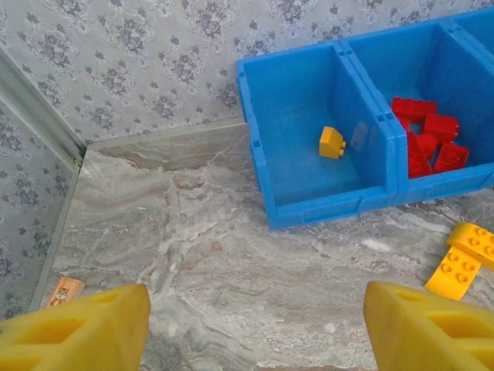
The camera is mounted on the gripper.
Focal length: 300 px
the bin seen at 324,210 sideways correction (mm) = 83 right
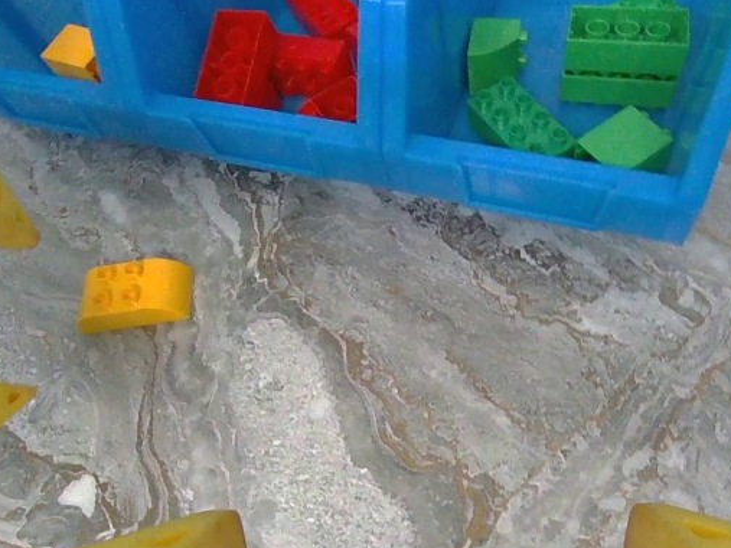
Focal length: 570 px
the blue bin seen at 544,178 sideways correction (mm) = 53 right
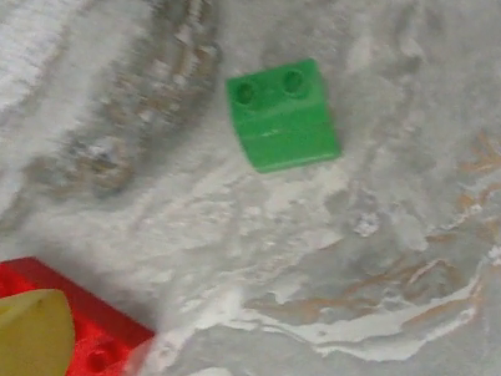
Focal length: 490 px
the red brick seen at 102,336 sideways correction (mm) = 69 left
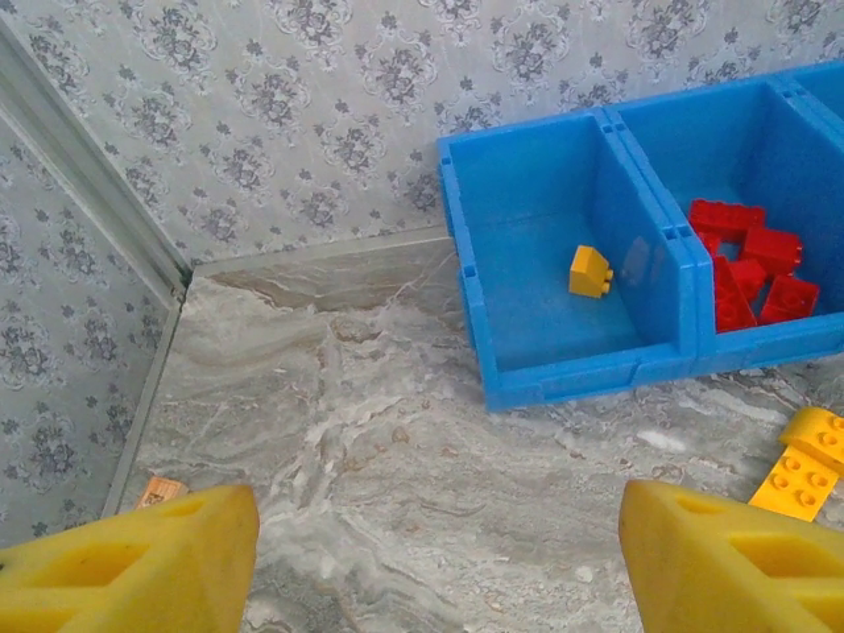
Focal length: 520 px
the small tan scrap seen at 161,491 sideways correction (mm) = 217 left
